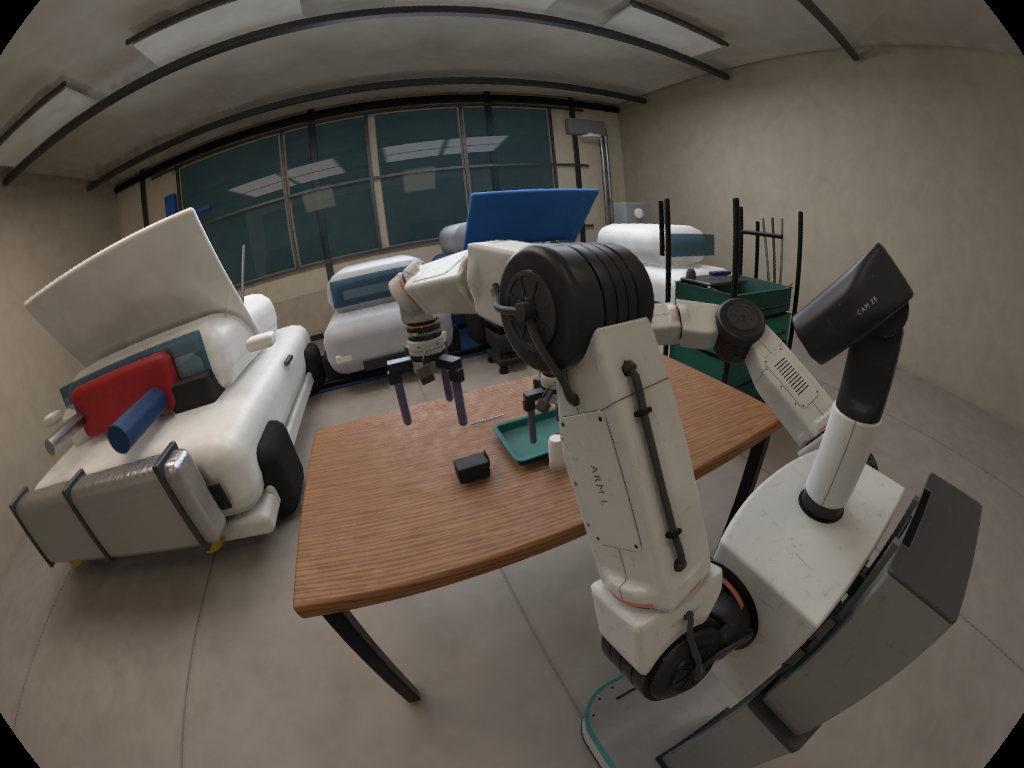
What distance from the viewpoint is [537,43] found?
11.492 feet

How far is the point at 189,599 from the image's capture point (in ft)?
4.035

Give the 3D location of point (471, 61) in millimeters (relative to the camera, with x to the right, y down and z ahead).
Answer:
(-603, -4802, 3950)

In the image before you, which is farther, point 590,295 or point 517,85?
point 517,85

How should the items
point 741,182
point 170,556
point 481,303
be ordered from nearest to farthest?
point 481,303 < point 170,556 < point 741,182

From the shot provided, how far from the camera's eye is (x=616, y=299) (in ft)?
0.855

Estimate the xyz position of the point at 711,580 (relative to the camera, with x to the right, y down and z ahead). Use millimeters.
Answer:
(184, 181, 269)

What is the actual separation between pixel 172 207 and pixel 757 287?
8.269m

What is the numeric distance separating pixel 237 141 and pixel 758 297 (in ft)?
24.726

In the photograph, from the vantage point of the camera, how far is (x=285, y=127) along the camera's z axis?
4316 millimetres

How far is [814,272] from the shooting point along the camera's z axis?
3.759 metres

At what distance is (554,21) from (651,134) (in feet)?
12.867

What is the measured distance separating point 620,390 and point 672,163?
7.364m

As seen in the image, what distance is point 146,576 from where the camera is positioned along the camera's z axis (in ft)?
4.187

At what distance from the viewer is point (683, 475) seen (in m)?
0.273

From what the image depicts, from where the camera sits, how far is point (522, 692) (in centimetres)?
100.5

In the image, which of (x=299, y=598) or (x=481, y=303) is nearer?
(x=481, y=303)

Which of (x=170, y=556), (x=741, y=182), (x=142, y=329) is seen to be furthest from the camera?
(x=741, y=182)

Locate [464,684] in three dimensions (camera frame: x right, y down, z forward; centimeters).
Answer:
(-17.8, 112.8, 104.6)

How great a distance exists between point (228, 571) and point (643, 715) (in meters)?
2.160

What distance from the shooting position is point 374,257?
19.168ft

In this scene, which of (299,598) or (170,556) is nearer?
(299,598)

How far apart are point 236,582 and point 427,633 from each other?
1180 mm
